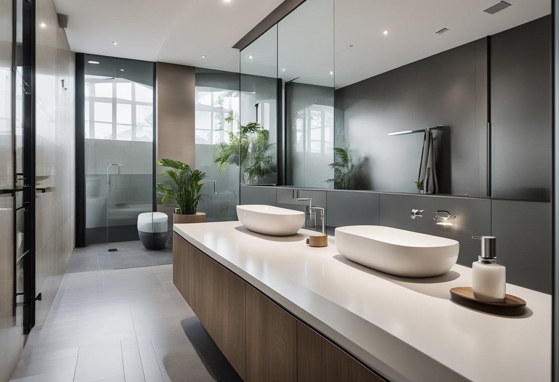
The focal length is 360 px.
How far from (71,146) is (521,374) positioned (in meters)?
5.59

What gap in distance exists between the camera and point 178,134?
555 cm

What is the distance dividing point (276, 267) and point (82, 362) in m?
1.59

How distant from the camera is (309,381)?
0.97 metres

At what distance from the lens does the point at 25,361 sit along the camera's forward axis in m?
2.21

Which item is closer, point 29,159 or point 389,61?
point 29,159

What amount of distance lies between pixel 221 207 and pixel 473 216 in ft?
11.7

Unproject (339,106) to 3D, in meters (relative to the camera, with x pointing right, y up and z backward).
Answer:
(0.80, 1.13, -4.83)

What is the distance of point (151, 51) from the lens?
5047 mm

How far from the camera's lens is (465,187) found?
3.62 m

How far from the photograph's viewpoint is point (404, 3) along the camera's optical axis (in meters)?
2.95

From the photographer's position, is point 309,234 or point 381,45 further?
point 381,45

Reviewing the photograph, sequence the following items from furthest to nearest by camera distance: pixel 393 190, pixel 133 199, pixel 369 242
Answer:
pixel 133 199
pixel 393 190
pixel 369 242

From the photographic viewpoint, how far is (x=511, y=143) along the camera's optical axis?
3.10 m

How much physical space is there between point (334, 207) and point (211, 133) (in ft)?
9.44

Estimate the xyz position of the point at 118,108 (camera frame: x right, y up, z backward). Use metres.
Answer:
(-2.26, 1.16, -5.10)

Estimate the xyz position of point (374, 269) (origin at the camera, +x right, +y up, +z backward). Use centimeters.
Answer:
(36, -30, -138)

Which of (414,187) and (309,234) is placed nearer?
(309,234)

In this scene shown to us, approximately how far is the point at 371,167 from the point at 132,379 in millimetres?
3517

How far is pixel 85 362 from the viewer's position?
220 cm

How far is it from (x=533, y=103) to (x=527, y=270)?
4.76 ft

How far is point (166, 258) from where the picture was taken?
4934 mm

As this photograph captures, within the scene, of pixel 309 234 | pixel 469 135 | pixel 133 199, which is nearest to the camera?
pixel 309 234
